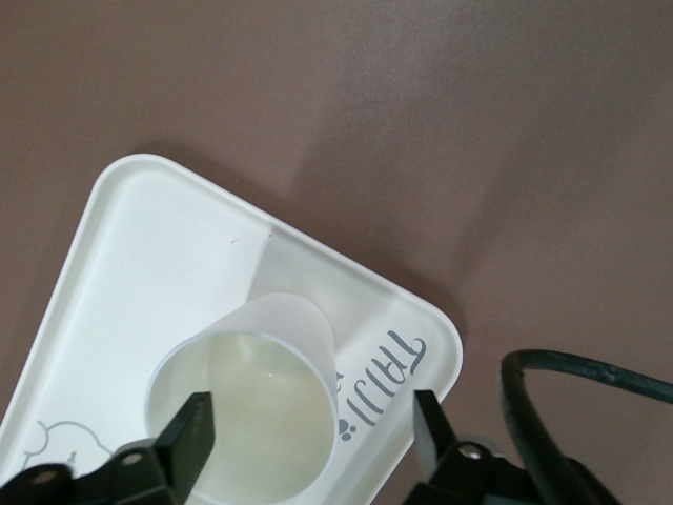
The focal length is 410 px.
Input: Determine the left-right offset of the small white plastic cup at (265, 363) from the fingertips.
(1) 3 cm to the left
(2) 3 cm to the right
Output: (1) 3 cm to the left
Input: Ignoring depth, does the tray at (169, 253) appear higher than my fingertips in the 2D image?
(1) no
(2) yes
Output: (2) yes
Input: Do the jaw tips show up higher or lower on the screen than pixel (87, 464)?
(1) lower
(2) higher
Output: (2) higher
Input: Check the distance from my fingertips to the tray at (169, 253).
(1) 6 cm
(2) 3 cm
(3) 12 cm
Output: (3) 12 cm
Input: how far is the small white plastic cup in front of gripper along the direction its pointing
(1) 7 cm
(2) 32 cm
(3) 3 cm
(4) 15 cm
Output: (1) 7 cm
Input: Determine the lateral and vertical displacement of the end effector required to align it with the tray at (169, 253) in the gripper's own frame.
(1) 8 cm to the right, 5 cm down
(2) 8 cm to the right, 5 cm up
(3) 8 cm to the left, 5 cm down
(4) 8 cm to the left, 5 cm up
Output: (4) 8 cm to the left, 5 cm up
